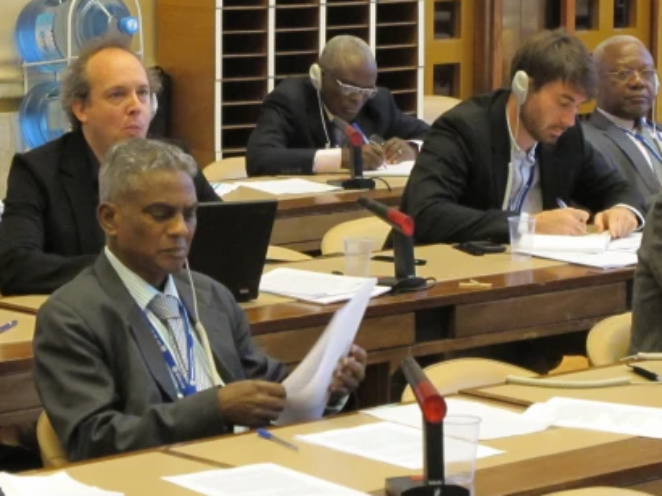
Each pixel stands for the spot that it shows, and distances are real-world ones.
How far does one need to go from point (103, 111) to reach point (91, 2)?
146 inches

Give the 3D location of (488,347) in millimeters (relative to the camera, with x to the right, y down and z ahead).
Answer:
(426, 267, 5007)

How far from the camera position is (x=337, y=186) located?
22.4 ft

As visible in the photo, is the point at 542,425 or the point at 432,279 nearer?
the point at 542,425

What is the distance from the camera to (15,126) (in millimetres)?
8412

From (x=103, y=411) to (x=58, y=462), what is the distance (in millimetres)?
130

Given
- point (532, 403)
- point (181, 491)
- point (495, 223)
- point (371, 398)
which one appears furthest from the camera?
point (495, 223)

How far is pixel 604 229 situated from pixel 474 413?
2.12 meters

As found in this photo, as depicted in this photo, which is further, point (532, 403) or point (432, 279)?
point (432, 279)

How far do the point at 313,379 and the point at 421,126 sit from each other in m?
4.49

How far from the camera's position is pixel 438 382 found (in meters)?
4.04

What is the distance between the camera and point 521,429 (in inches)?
135

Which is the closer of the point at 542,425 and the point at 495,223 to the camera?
the point at 542,425

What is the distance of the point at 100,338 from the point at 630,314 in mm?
1539

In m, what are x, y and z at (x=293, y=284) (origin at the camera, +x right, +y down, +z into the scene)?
(-0.10, 0.09, 4.73)

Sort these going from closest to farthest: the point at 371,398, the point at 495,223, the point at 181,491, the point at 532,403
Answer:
the point at 181,491 → the point at 532,403 → the point at 371,398 → the point at 495,223

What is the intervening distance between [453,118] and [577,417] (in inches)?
93.9

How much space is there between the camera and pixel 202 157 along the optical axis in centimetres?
870

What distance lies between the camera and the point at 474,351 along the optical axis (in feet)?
16.4

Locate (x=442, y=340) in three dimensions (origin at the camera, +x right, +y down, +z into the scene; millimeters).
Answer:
(285, 237, 4743)

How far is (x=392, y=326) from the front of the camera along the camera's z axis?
462 cm

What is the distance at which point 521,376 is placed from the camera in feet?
13.0

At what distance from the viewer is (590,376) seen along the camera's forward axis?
392 centimetres
